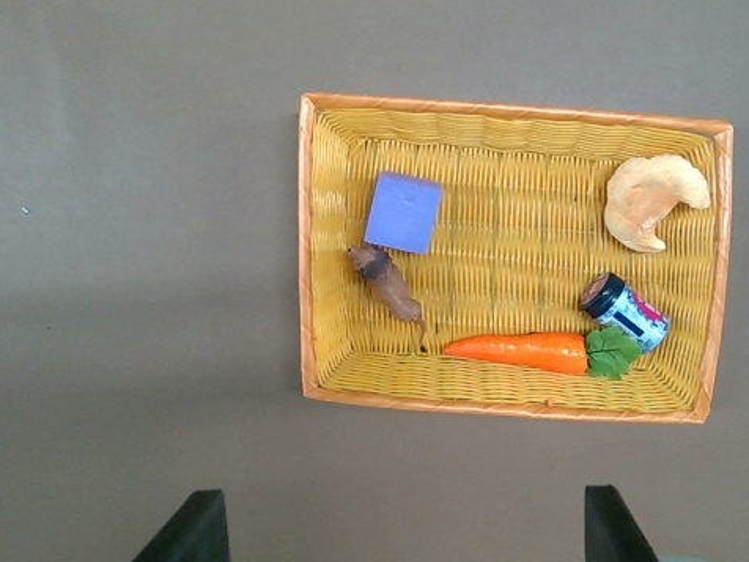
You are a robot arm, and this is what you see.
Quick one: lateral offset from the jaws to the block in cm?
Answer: left by 2.5
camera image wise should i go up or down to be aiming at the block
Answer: up
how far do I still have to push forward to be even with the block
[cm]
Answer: 40.2
